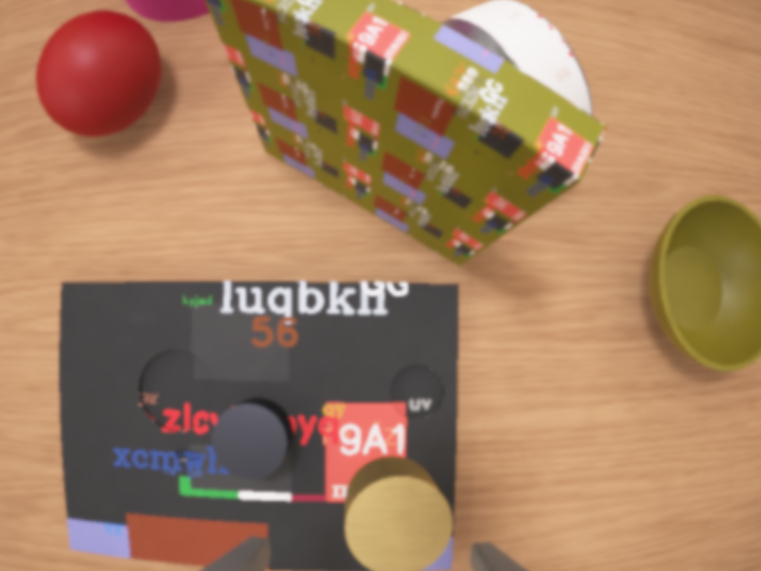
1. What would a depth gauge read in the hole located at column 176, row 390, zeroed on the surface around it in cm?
0.4
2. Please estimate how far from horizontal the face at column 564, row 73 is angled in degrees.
19
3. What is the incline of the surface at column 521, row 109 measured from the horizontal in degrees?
0
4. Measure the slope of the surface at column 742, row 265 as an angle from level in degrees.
55
